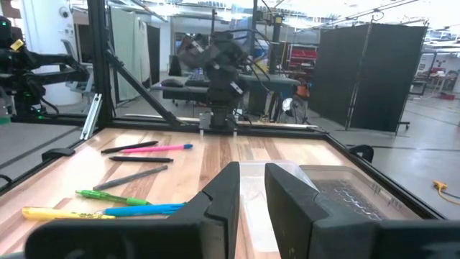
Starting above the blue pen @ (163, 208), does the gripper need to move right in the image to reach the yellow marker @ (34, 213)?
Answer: no
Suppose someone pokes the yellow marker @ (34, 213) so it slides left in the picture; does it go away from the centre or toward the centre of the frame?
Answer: away from the centre
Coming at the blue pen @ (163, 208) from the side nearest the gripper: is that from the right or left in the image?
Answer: right
